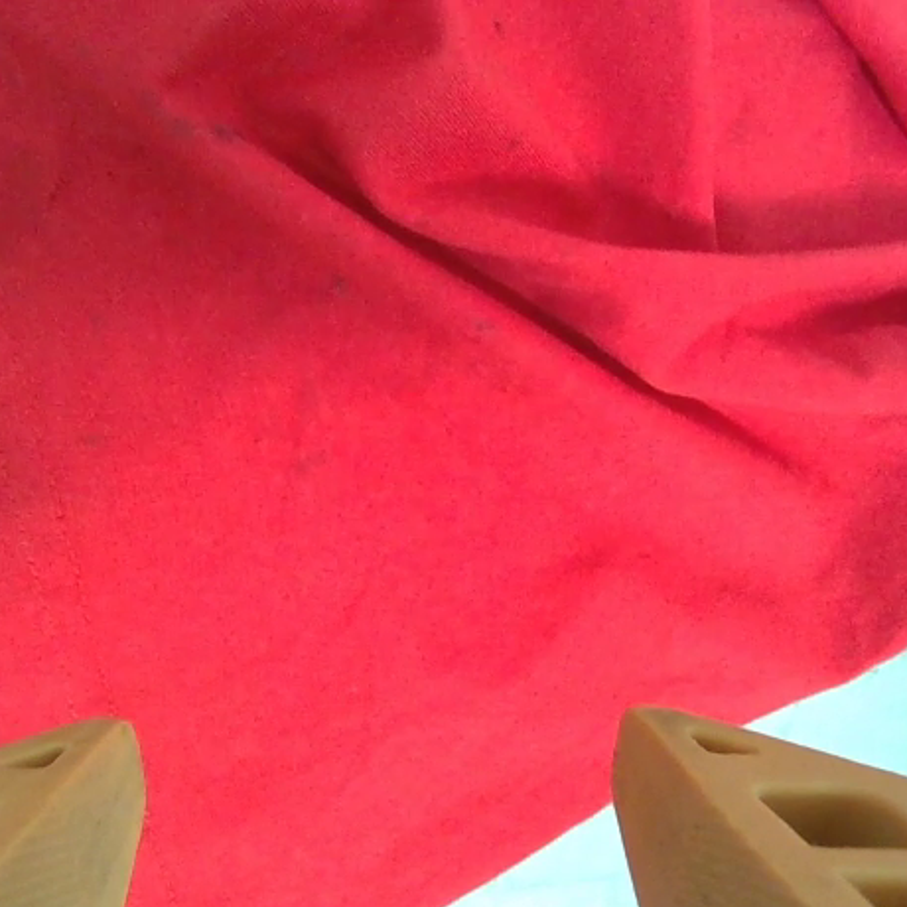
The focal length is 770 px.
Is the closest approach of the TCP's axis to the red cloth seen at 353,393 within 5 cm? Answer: yes
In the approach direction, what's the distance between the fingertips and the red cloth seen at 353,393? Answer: 69 mm
